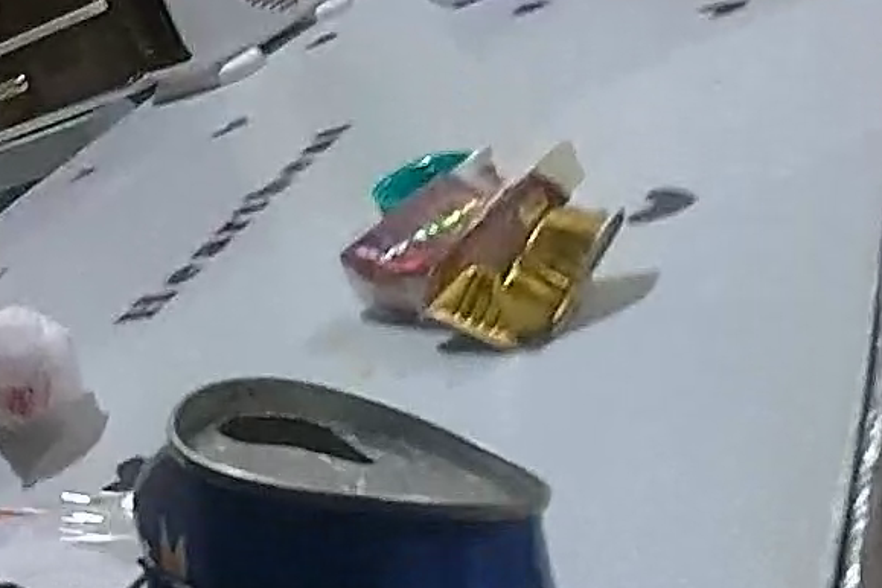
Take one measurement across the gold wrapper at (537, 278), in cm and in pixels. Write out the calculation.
True size: about 6.6 cm
Endpoints: (460, 332), (620, 223)
Size in pixels = sqrt((620 - 460)^2 + (332 - 223)^2) = 194 px
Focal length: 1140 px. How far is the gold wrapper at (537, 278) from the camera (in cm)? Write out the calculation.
Depth = focal length * true size / size in pixels = 1140 * 6.6 / 194 = 38.8 cm
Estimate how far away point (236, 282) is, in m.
0.536
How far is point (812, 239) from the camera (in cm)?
36.1
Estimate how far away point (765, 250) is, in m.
0.366
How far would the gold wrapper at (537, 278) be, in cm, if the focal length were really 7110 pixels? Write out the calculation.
Depth = focal length * true size / size in pixels = 7110 * 6.6 / 194 = 241.9 cm
